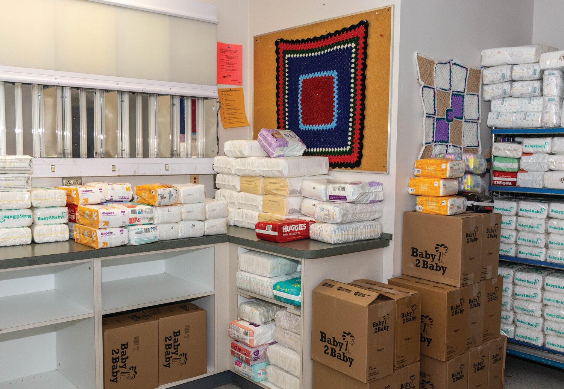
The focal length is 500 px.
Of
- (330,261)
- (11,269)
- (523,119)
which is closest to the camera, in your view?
(11,269)

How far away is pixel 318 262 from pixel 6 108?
1.99 meters

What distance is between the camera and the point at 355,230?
2.86m

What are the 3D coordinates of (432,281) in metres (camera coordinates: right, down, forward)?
(0.86, 0.50, 2.86)

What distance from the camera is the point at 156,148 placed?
3414 millimetres

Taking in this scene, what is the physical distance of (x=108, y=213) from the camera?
8.52 feet

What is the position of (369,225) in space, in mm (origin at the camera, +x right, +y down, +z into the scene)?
(514, 183, 2945)

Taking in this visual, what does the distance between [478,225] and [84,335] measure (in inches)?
88.6

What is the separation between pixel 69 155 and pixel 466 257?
2.42m

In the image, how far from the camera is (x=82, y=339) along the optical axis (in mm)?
2684

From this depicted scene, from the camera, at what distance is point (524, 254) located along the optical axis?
3.38 m

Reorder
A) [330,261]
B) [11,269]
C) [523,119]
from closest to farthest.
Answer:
[11,269], [330,261], [523,119]

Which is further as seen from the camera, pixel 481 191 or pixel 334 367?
pixel 481 191

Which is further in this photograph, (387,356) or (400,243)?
(400,243)

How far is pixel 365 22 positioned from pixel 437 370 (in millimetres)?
2050

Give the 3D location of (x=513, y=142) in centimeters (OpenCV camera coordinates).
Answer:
(165, -37, 354)

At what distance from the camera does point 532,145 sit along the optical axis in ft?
10.8

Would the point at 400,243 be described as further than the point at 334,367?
Yes

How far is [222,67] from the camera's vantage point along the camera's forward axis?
3789 millimetres

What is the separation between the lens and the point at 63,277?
9.37ft

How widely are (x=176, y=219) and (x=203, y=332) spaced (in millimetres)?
714

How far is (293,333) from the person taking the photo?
2.77m

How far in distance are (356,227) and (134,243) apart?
1.23 m
